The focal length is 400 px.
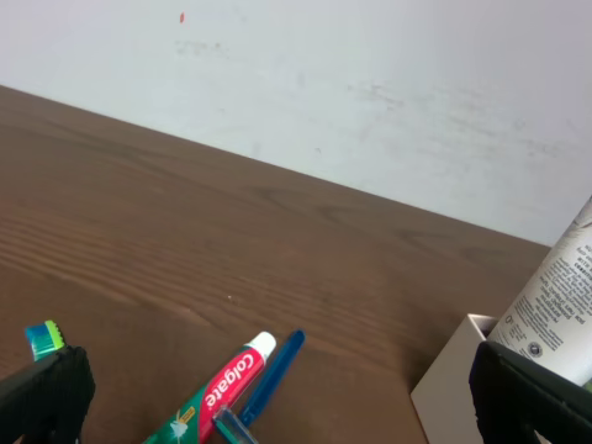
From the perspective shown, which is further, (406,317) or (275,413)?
(406,317)

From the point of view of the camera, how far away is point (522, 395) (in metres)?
0.08

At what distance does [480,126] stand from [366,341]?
377mm

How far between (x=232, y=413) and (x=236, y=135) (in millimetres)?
446

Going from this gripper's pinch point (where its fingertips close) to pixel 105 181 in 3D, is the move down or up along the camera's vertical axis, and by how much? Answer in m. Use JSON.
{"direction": "up", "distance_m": 0.081}

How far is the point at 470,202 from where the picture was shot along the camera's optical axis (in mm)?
635

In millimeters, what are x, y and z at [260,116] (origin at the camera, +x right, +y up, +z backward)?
(-52, 155, -589)

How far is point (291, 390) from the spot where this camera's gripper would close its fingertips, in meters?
0.22

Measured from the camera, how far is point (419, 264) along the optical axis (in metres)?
0.50

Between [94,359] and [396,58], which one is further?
[396,58]

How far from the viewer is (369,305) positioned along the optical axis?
1.324 ft

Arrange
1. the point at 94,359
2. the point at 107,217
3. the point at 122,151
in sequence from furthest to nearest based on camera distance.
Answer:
the point at 122,151 > the point at 107,217 > the point at 94,359

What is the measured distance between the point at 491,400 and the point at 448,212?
593mm

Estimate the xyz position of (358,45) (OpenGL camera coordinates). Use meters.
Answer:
(0.081, 0.233, -0.531)

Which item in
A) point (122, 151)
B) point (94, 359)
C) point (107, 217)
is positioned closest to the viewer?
point (94, 359)

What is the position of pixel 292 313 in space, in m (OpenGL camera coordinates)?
(-0.003, -0.082, -0.360)

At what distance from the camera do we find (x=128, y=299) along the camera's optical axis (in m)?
0.32

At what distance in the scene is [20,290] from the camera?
292 mm

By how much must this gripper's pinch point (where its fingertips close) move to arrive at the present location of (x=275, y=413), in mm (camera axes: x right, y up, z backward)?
(-7, -97, -178)

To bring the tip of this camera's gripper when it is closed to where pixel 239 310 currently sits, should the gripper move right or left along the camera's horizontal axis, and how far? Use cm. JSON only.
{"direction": "left", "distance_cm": 4.2}

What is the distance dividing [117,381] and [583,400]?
0.26 m

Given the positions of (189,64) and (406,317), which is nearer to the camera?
(406,317)

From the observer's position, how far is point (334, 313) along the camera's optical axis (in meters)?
0.38

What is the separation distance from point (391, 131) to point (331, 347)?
0.36 m

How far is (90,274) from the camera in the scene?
12.91 inches

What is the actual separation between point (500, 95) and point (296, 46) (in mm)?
282

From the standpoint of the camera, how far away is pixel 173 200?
1.513 ft
